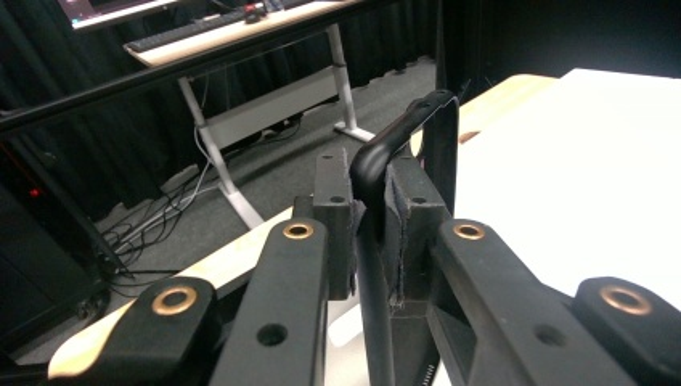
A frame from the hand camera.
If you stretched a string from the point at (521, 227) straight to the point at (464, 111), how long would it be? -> 0.294 m
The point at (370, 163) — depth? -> 0.103 m
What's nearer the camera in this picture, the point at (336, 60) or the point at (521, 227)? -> The point at (521, 227)
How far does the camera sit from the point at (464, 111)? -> 0.562 m
